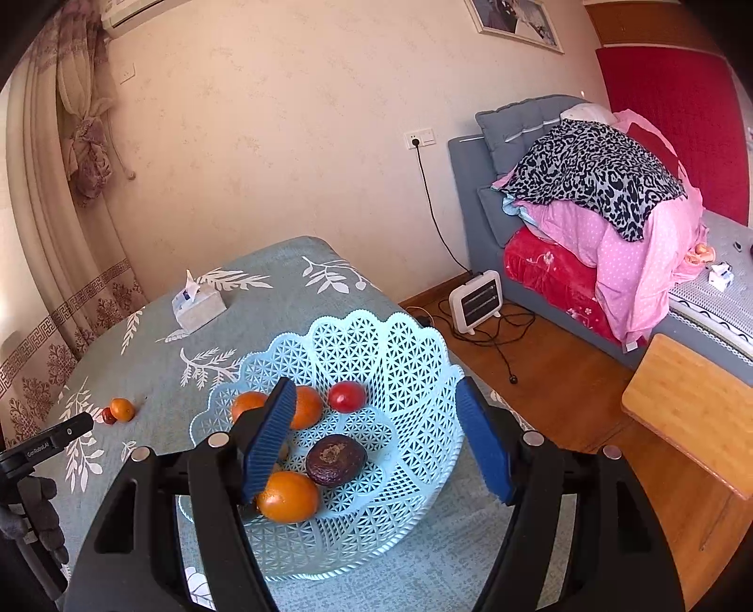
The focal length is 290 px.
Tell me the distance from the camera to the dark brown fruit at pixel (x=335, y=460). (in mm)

roughly 166 millimeters

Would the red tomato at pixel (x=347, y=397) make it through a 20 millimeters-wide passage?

no

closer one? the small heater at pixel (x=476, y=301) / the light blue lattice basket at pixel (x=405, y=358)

the light blue lattice basket

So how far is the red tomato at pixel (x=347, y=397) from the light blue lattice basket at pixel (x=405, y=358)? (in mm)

roughly 55 millimeters

